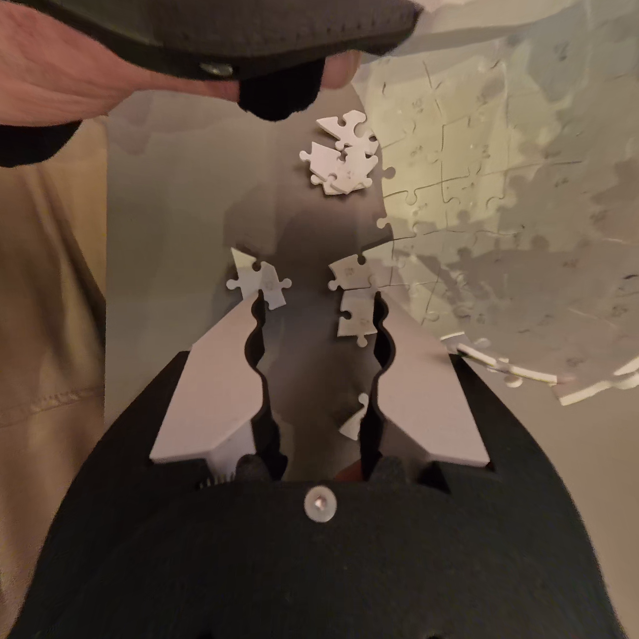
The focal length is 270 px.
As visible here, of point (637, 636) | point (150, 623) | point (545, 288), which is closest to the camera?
point (150, 623)

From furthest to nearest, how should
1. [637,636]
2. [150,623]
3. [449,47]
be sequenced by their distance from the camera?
[637,636]
[449,47]
[150,623]

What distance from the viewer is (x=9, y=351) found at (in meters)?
0.15

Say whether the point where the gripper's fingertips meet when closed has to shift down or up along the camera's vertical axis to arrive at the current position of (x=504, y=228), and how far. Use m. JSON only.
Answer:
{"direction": "up", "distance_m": 0.028}

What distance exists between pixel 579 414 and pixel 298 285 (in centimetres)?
17.2

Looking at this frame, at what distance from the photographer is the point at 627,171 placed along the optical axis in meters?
0.09

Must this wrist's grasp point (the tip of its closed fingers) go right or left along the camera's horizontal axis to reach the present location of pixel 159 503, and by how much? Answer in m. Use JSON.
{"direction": "left", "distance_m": 0.032}

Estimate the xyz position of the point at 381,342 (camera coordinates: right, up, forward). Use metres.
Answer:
(0.024, -0.009, 0.104)

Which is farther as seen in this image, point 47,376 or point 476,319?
point 47,376

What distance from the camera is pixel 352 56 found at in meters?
0.07

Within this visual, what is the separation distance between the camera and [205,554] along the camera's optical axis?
4.3 cm

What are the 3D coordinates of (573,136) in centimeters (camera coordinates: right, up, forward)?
(9.0, 6.5, 9.5)

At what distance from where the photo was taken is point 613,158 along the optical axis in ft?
0.29

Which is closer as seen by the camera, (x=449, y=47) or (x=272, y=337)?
(x=449, y=47)

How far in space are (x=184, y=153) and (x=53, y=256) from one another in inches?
4.23

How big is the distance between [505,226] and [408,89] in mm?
73

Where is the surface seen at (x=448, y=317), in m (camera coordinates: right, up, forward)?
(0.067, 0.001, 0.139)

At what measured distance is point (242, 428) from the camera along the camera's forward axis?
0.219ft

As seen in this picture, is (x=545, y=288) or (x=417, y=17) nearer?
(x=417, y=17)

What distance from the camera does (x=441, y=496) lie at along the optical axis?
0.167 ft

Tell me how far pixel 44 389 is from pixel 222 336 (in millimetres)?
144

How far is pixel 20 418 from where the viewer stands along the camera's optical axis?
151mm

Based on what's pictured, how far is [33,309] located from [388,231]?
220mm

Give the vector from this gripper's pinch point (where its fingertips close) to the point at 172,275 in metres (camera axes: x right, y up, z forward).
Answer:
(-0.086, 0.011, 0.005)

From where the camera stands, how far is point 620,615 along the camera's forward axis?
0.14 metres

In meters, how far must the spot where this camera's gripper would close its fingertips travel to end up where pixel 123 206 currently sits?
0.13

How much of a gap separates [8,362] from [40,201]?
0.11m
